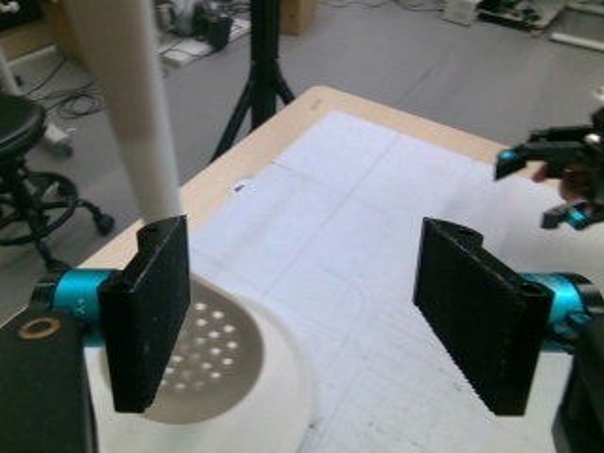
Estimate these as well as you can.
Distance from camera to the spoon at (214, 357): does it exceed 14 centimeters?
yes
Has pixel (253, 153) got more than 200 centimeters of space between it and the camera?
no
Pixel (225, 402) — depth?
26.0 centimeters
